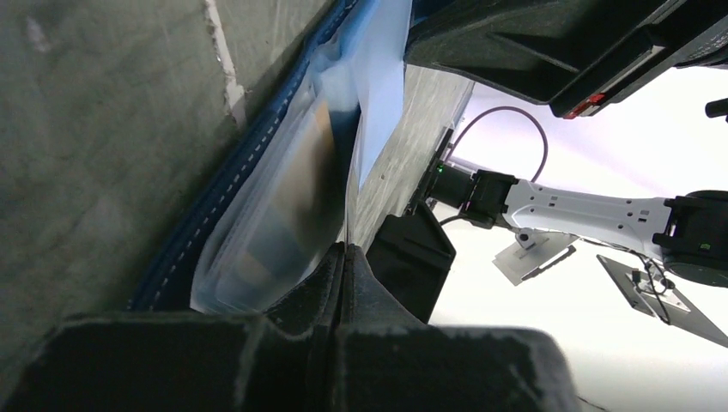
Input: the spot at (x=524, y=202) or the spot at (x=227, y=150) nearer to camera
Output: Should be the spot at (x=227, y=150).
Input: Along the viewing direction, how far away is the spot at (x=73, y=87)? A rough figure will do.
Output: Somewhere near 5cm.
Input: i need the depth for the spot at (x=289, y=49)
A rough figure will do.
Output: Depth: 10cm.
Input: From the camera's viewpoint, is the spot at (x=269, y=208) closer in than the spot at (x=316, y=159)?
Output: yes
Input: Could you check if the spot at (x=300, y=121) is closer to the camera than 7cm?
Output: no
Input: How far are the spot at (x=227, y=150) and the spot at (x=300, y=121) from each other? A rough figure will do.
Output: Looks like 2cm.
